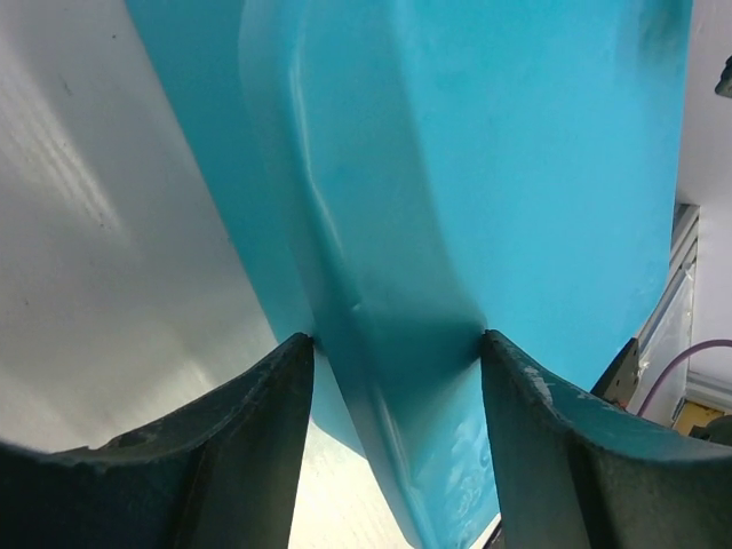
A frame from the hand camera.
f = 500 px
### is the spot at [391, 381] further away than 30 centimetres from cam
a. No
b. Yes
a

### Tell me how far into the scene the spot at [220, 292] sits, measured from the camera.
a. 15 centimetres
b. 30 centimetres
a

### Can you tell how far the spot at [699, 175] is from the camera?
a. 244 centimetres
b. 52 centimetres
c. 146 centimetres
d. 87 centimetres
b

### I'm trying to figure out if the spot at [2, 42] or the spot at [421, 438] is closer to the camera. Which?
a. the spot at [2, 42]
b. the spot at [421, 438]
a

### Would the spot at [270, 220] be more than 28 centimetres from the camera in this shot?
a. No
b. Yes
a

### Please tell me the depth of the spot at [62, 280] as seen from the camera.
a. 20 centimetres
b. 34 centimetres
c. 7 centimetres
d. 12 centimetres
d

